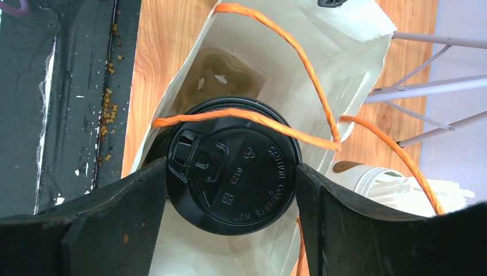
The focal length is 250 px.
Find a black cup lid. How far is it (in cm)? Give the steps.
Location: (234, 159)
Edges: (232, 117), (232, 234)
Span in the image = 234 - 117 = 117 px
True span ≈ 6.8 cm
Distance from the camera = focal length * true span / span in the image = 250 * 6.8 / 117 = 14.5 cm
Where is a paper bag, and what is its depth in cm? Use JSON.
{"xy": [342, 34], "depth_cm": 18.2}
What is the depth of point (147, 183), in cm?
11.4
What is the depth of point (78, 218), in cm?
6.8
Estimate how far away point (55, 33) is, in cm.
32.0
